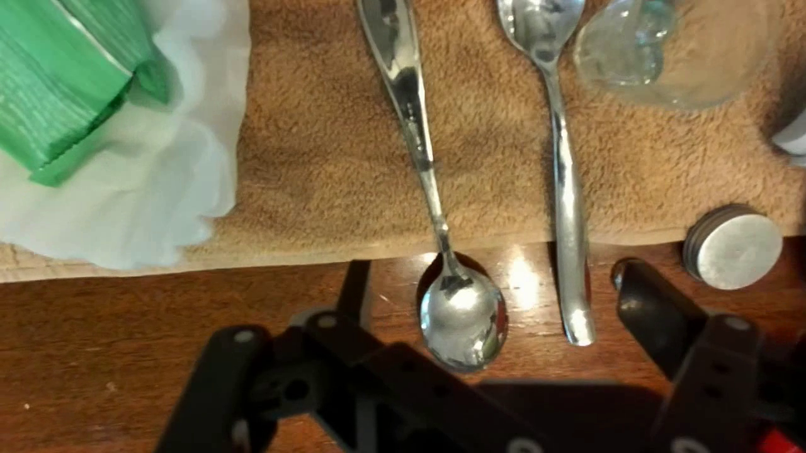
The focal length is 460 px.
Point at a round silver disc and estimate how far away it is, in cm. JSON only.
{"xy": [740, 251], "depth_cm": 22.9}
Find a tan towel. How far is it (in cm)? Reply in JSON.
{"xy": [309, 126], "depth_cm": 20.8}
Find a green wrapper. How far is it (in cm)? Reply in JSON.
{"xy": [56, 75], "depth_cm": 16.7}
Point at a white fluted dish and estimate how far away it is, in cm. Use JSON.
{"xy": [157, 207], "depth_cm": 17.8}
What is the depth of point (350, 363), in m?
0.095
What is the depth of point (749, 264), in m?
0.232
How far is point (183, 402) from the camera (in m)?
0.087
